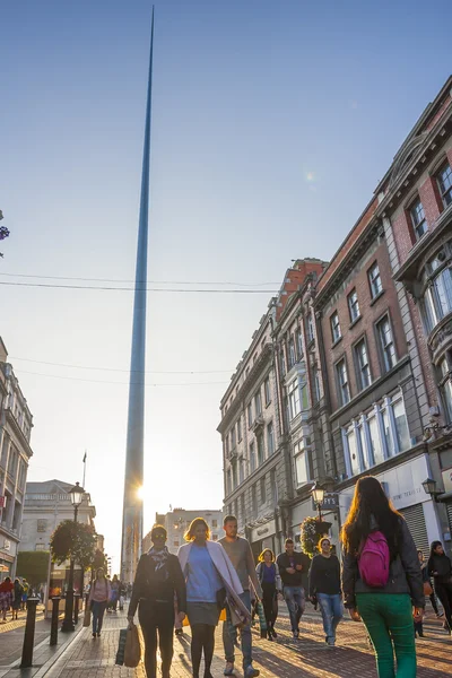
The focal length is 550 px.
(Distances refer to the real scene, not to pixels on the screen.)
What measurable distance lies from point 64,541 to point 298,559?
2039cm

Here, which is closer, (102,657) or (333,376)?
(102,657)

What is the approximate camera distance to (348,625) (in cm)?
1369

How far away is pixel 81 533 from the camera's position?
36219 mm

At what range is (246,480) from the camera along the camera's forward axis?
144ft

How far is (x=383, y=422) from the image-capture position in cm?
2283

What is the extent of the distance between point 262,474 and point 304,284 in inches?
577

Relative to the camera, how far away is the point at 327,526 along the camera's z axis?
23250 millimetres

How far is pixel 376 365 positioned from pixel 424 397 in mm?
4095

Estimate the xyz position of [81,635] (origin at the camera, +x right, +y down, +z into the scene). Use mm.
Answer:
(-3819, 7863, 14516)

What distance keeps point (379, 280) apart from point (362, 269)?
5.38ft

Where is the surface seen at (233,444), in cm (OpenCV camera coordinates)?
(69, 986, 5109)

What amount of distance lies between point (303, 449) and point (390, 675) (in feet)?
88.6

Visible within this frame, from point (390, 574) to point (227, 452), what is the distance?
5071 centimetres

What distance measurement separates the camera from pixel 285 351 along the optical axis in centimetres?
3594

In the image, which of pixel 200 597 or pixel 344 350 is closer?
pixel 200 597

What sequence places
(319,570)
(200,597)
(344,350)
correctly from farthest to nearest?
(344,350) > (319,570) > (200,597)

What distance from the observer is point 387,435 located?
22.5 meters

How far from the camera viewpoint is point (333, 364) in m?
28.0

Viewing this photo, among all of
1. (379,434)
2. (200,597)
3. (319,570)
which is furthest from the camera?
(379,434)

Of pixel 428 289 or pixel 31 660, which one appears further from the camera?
pixel 428 289

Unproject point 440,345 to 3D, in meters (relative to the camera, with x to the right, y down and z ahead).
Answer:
(7.22, 0.21, 18.47)

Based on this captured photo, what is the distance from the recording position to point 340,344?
2759 cm
